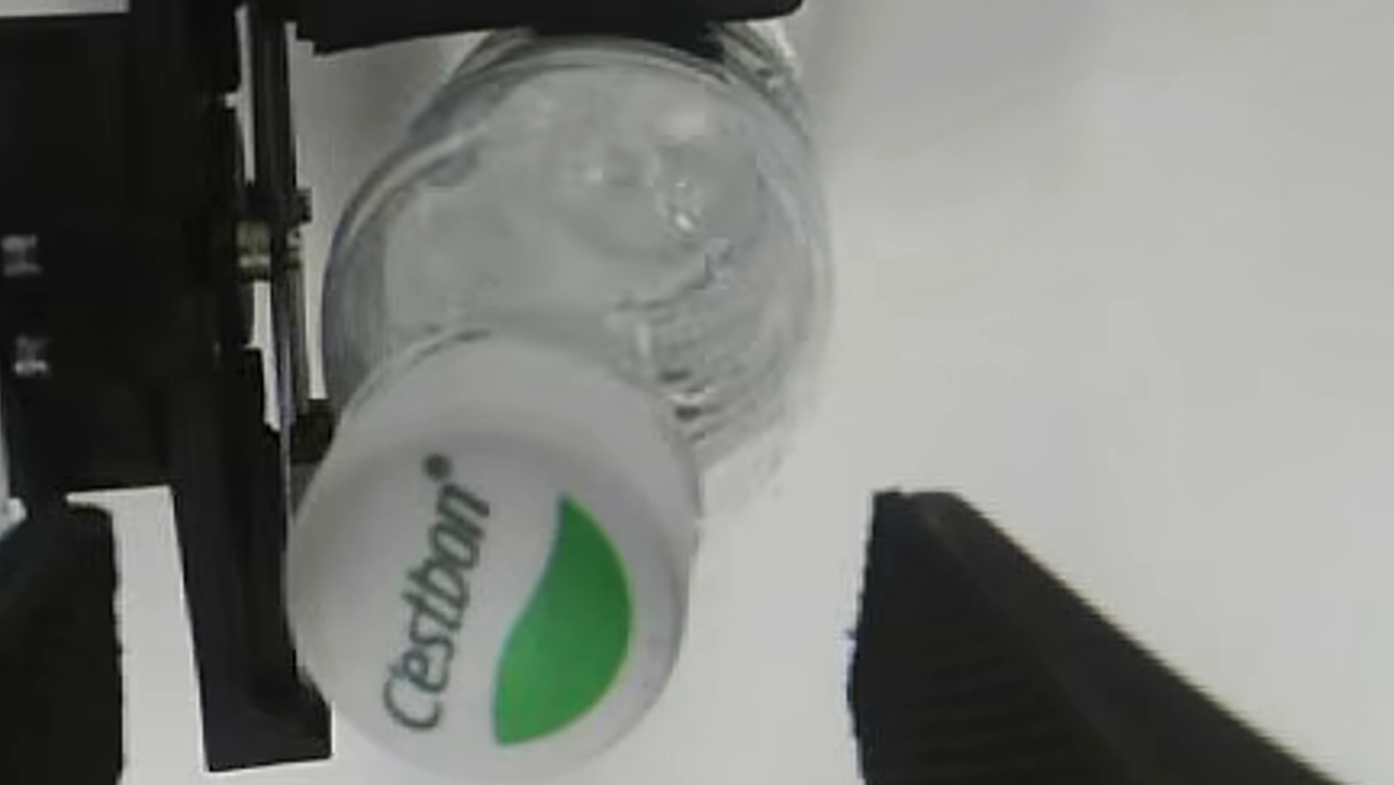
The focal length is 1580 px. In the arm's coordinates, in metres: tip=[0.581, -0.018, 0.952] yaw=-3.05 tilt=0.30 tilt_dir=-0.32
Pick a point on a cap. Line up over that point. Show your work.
Cap: pixel (490, 593)
Going straight down, the gripper lands at: (504, 592)
Gap right in the picture: about -0.001 m
Gap up in the picture: about -0.001 m
Picture right, in the arm's axes = (cos(yaw), sin(yaw)) = (cos(-3.05), sin(-3.05)) = (-0.996, -0.091)
Picture up, in the arm's axes = (-sin(yaw), cos(yaw)) = (0.091, -0.996)
Move = gap right * picture right + gap up * picture up = -0.001 * (-0.996, -0.091) + (-0.001) * (0.091, -0.996) = (0.001, 0.001) m
Target = tip + move = (0.581, -0.018) + (0.001, 0.001) = (0.582, -0.017) m
Length of the move = sqrt(0.001^2 + 0.001^2) = 0.001 m
Lined up already (within 0.02 m)? 0.001 < 0.02, so yes
